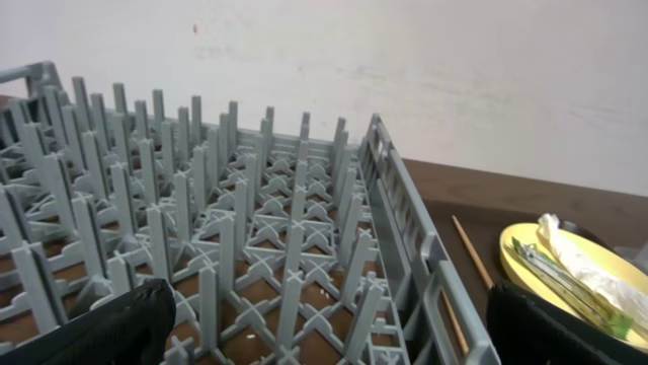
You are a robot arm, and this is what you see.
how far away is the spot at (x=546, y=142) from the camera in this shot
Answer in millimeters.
616
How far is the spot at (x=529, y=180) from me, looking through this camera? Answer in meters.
0.639
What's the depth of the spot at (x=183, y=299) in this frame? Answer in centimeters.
25.5
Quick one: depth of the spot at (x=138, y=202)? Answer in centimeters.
36.1
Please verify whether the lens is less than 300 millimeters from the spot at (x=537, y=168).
No.
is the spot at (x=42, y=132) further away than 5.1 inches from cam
Yes.
